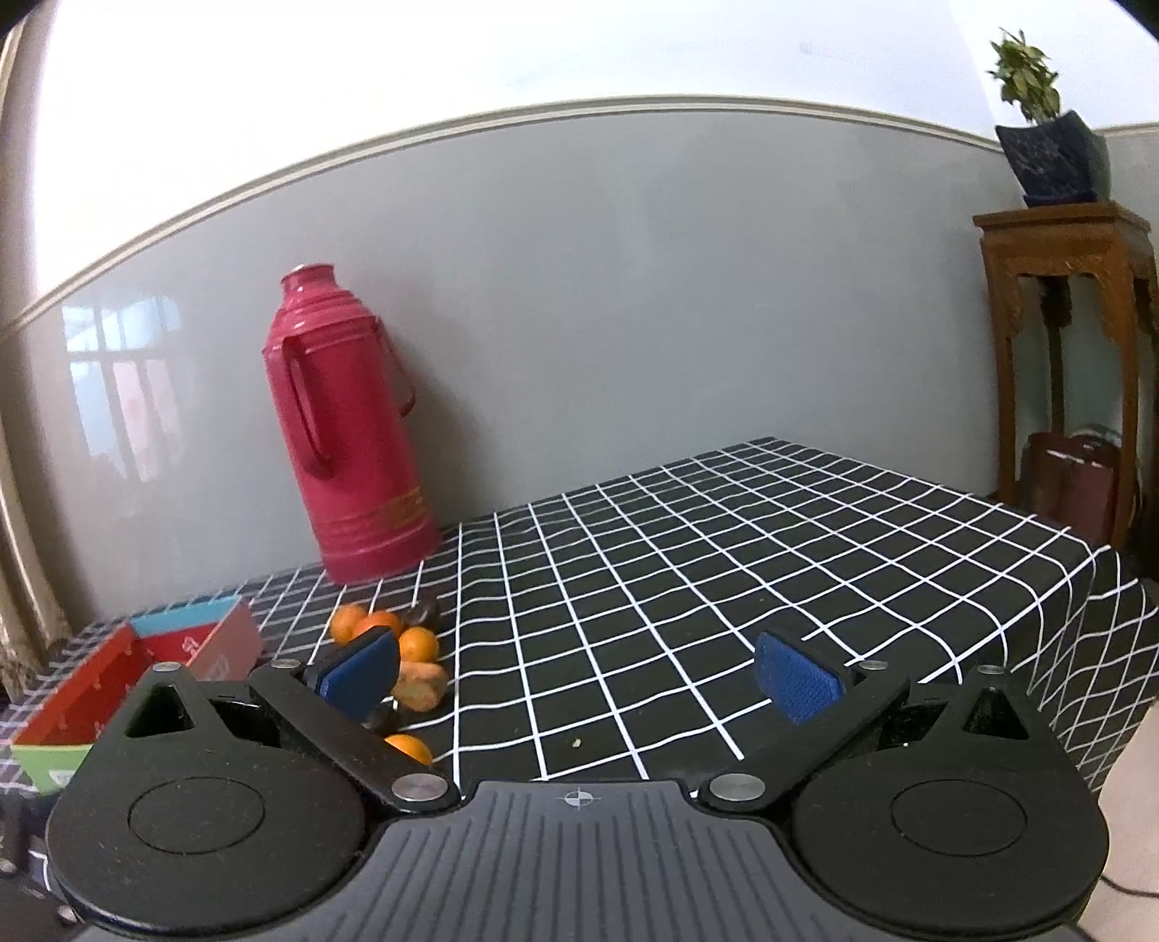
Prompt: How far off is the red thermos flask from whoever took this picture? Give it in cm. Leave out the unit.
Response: 51.6

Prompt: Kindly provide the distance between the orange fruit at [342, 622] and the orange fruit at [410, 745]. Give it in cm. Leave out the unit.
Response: 19.7

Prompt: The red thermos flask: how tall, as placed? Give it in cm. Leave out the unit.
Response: 33.5

